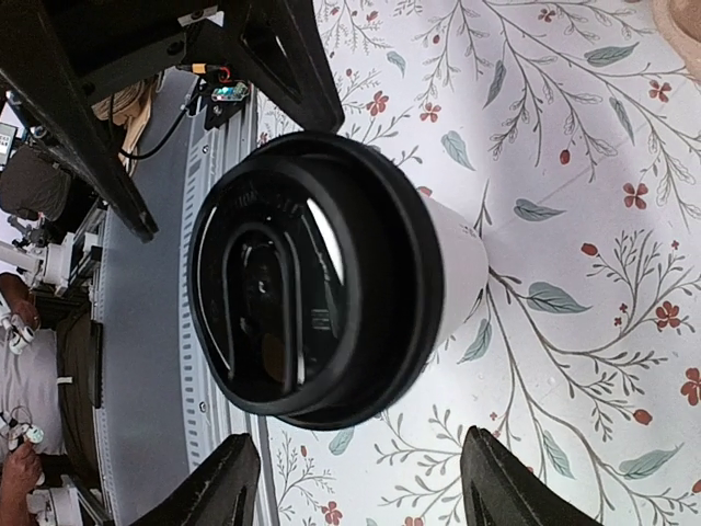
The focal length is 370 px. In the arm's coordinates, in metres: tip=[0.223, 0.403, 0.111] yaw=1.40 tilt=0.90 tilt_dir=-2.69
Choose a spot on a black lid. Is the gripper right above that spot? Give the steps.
Black lid: at (318, 265)
Spot straight below the gripper: (478, 400)
Offset right in the image ~ 0.007 m (measured parallel to the ground, though from here the point appears left of the landing spot)
Offset up in the image ~ 0.048 m
Image right, in the arm's axes = (cos(yaw), sin(yaw)) = (cos(1.40), sin(1.40)) = (0.170, 0.985)
Image up, in the arm's axes = (-sin(yaw), cos(yaw)) = (-0.985, 0.170)
Move = offset right * image right + offset up * image up = 0.007 * (0.170, 0.985) + 0.048 * (-0.985, 0.170) = (-0.046, 0.015) m
New position = tip + move = (0.223, 0.403) + (-0.046, 0.015) = (0.177, 0.418) m
Distance to move = sqrt((-0.046)**2 + 0.015**2) = 0.048 m
Lined up (within 0.02 m)? 0.048 >= 0.02, so no
